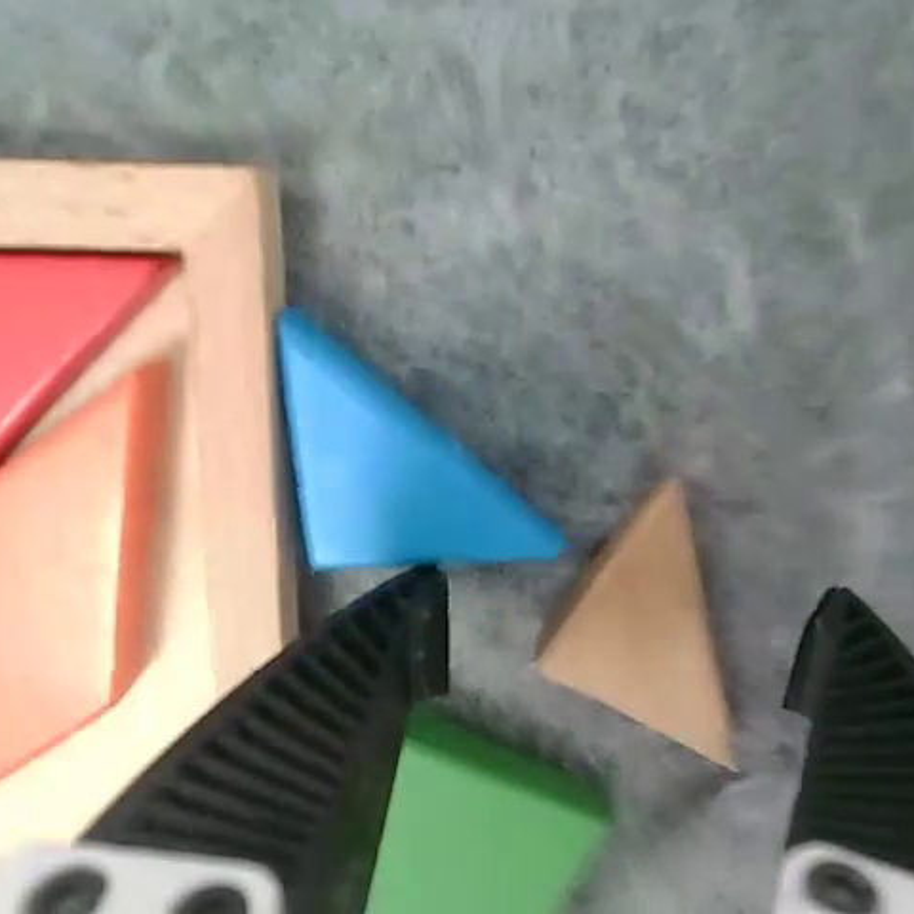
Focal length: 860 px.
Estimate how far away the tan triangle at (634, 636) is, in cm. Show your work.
True size ≈ 2.5 cm
Opposite edges: (538, 656), (711, 621)
Size in the image = √((711 − 538)² + (656 − 621)²) = 177 px
Depth = focal length × true size / size in the image = 860 × 2.5 / 177 = 12.1 cm
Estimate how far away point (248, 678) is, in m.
0.10
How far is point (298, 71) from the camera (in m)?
0.11
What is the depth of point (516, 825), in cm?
12.9
